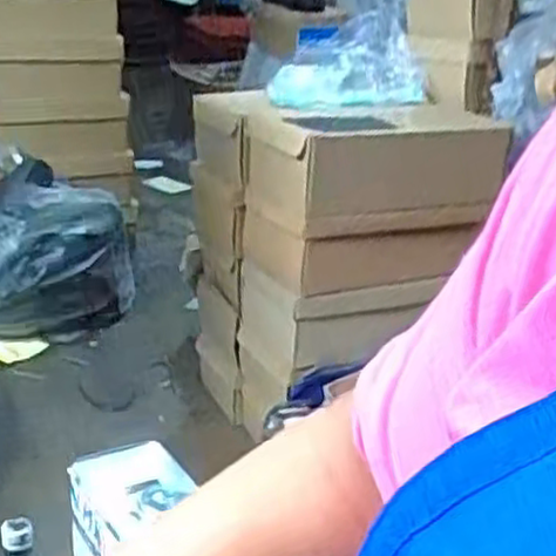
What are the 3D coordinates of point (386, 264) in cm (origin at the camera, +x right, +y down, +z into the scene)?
(14.6, -1.6, 119.6)

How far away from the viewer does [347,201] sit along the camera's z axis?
1131 mm

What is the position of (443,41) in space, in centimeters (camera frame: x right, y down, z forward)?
(25.2, -35.3, 140.5)

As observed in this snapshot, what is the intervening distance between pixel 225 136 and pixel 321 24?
4.322 ft

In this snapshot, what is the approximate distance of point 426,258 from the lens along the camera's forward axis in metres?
1.221

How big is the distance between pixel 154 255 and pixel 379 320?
0.917m

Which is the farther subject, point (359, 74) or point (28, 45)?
point (28, 45)

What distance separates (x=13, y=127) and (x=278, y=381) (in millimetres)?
865

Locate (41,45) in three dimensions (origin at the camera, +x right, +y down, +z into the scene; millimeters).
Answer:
(-474, -458, 1814)

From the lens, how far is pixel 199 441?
1.382 metres

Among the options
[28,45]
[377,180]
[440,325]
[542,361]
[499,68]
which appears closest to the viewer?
[542,361]

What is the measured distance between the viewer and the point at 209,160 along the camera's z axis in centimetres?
133.1

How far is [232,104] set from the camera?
1.334 meters

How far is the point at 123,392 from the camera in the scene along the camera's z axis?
150.8 centimetres

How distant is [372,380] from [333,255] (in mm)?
791

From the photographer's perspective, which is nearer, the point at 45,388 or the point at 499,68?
the point at 499,68

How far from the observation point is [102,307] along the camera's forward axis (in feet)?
5.589

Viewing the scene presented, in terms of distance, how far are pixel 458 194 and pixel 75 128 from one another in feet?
3.212

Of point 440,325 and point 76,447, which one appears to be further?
point 76,447

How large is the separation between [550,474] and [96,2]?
1853 mm

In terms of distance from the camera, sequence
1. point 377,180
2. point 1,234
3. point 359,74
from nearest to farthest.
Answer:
point 377,180
point 359,74
point 1,234

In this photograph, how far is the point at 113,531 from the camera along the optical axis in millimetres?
815

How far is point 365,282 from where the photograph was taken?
1.187 metres
